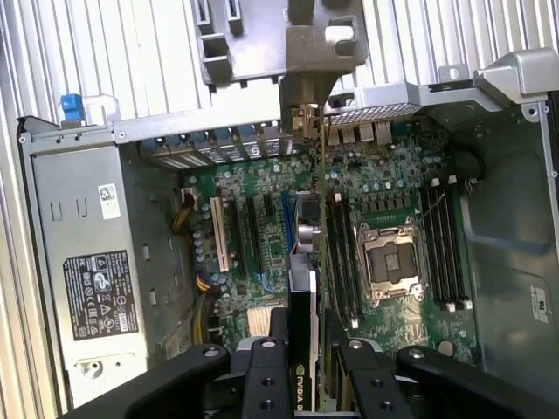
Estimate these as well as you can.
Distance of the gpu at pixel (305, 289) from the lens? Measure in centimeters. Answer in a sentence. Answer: The gpu at pixel (305, 289) appears at a camera distance of 13.9 cm.
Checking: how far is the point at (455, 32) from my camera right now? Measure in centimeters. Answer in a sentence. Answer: The range from the camera to the point at (455, 32) is 42.4 cm.
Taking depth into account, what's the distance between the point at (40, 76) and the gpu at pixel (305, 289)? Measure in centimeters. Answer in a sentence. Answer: The 3D distance between the point at (40, 76) and the gpu at pixel (305, 289) comes to 45.9 cm.
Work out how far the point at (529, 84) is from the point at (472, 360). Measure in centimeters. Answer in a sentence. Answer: The vector from the point at (529, 84) to the point at (472, 360) has a length of 31.8 cm.
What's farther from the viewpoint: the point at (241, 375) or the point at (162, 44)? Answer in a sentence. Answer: Of the point at (241, 375) and the point at (162, 44), the one sitting further away is the point at (162, 44).
